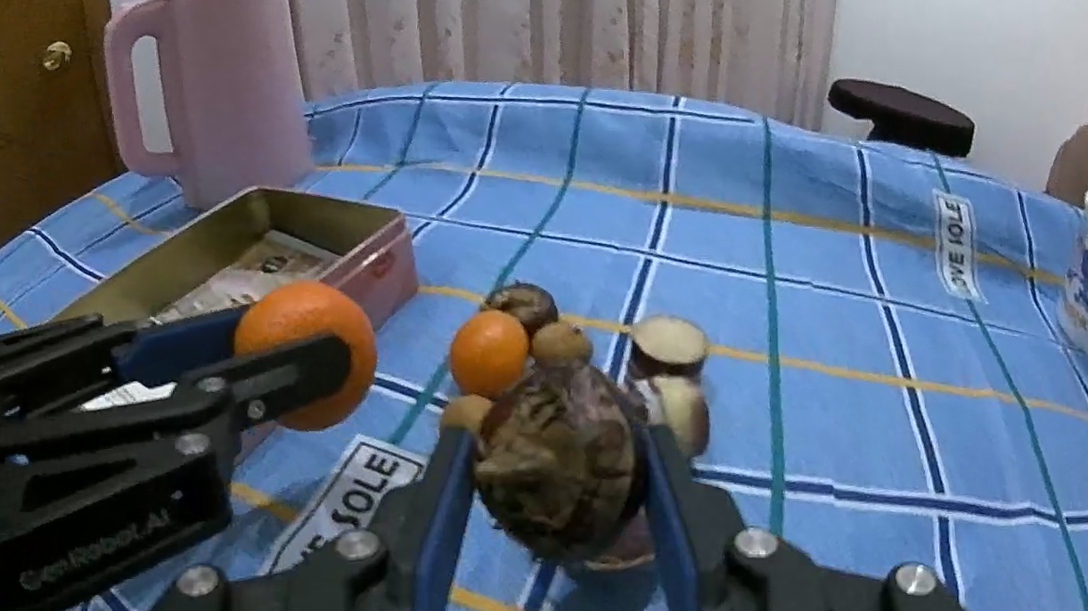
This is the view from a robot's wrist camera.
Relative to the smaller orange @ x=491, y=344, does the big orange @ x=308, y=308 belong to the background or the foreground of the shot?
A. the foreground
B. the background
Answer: A
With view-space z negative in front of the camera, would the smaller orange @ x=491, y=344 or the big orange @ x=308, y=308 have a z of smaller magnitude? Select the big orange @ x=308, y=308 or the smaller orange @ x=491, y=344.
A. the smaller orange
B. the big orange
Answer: B
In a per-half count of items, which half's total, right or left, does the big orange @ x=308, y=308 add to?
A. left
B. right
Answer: A
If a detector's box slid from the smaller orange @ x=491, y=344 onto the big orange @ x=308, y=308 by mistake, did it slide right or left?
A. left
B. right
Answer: A
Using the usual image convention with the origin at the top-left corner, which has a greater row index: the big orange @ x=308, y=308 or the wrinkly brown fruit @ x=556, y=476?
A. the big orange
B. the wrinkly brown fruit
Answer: B
